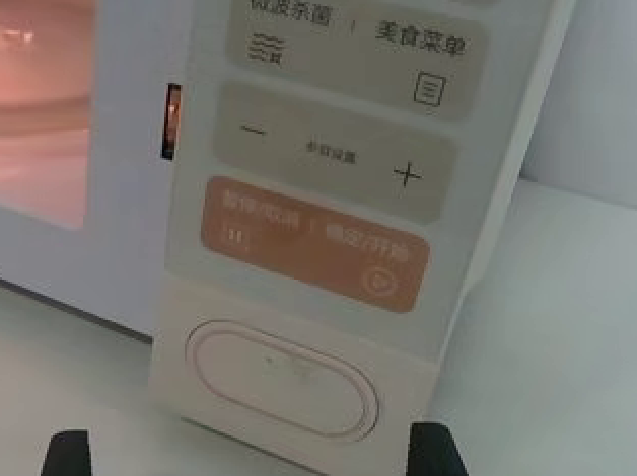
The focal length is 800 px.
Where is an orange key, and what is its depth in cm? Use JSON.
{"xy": [311, 252], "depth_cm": 20.5}
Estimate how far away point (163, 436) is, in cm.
26.0
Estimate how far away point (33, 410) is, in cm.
26.3
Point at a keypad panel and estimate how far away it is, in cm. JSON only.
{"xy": [376, 80], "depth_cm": 18.0}
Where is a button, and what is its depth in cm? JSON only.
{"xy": [282, 385], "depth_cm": 22.8}
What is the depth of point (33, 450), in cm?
24.8
